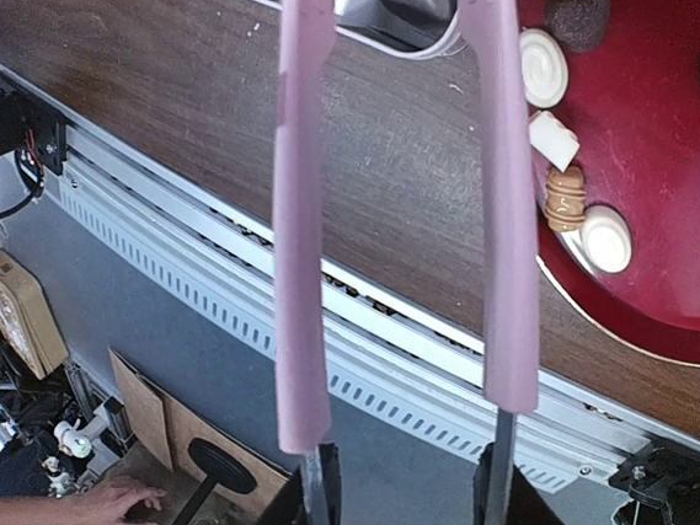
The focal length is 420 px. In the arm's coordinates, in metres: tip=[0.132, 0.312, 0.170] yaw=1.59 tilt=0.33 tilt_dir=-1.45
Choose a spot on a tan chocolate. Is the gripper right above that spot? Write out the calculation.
Tan chocolate: at (564, 208)
Going straight down, the gripper lands at: (497, 219)
Error right in the picture: about 0.035 m
Error up in the picture: about 0.016 m
Picture right, in the arm's axes = (cos(yaw), sin(yaw)) = (cos(1.59), sin(1.59)) = (-0.019, 1.000)
Picture up, in the arm's axes = (-sin(yaw), cos(yaw)) = (-1.000, -0.019)
Move = error right * picture right + error up * picture up = 0.035 * (-0.019, 1.000) + 0.016 * (-1.000, -0.019) = (-0.017, 0.035) m
Goal = tip + move = (0.132, 0.312) + (-0.017, 0.035) = (0.115, 0.347) m
Distance to move = sqrt((-0.017)^2 + 0.035^2) = 0.039 m
Lined up (within 0.02 m)? 0.039 >= 0.02, so no
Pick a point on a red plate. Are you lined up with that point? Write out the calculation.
Red plate: at (690, 165)
Going straight down, the gripper lands at: (497, 219)
Error right in the picture: about 0.103 m
Error up in the picture: about 0.044 m
Picture right, in the arm's axes = (cos(yaw), sin(yaw)) = (cos(1.59), sin(1.59)) = (-0.019, 1.000)
Picture up, in the arm's axes = (-sin(yaw), cos(yaw)) = (-1.000, -0.019)
Move = error right * picture right + error up * picture up = 0.103 * (-0.019, 1.000) + 0.044 * (-1.000, -0.019) = (-0.046, 0.102) m
Goal = tip + move = (0.132, 0.312) + (-0.046, 0.102) = (0.086, 0.414) m
Distance to move = sqrt((-0.046)^2 + 0.102^2) = 0.112 m
Lined up (within 0.02 m)? 0.112 >= 0.02, so no
